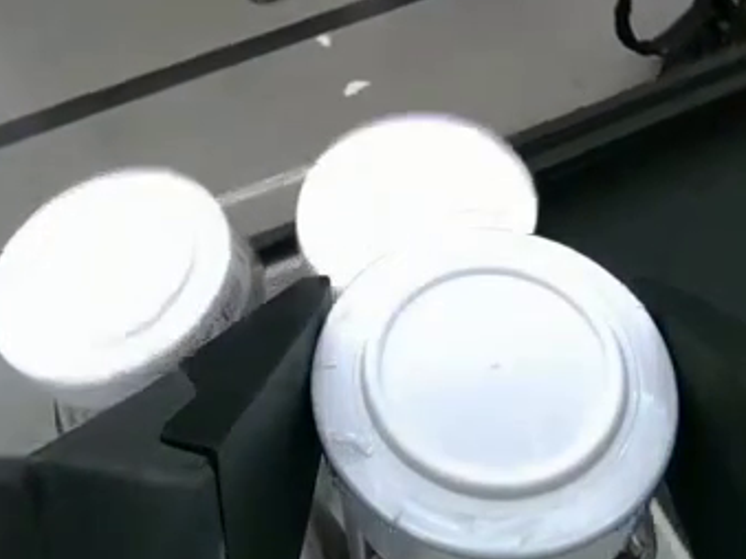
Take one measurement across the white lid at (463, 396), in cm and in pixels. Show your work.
Actual span ≈ 4.4 cm
Edges: (313, 396), (674, 396)
Span in the image = 674 − 313 = 361 px
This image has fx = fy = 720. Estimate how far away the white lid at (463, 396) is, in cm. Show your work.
Distance = focal length × actual span ÷ span in the image = 720 × 4.4 ÷ 361 = 8.8 cm
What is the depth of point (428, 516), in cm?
7.9
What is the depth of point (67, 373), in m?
0.114
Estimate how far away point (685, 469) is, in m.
0.086
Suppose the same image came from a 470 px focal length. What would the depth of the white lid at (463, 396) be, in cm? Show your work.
Distance = focal length × actual span ÷ span in the image = 470 × 4.4 ÷ 361 = 5.7 cm
